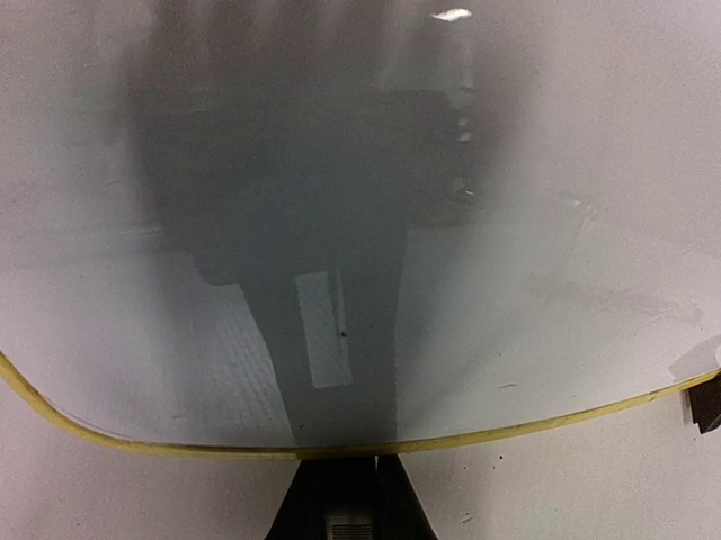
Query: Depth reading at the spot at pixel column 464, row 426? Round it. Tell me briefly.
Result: Roughly 10 centimetres.
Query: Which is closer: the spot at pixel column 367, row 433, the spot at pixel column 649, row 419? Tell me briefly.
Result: The spot at pixel column 367, row 433, I think.
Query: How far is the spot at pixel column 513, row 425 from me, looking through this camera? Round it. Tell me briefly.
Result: Depth: 11 centimetres.
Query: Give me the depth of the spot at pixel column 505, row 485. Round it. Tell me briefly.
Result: The camera is 10 centimetres from the spot at pixel column 505, row 485.
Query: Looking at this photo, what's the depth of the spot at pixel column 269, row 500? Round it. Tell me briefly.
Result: I'd estimate 10 centimetres.
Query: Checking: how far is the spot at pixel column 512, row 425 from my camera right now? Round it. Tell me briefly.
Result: Close to 11 centimetres.
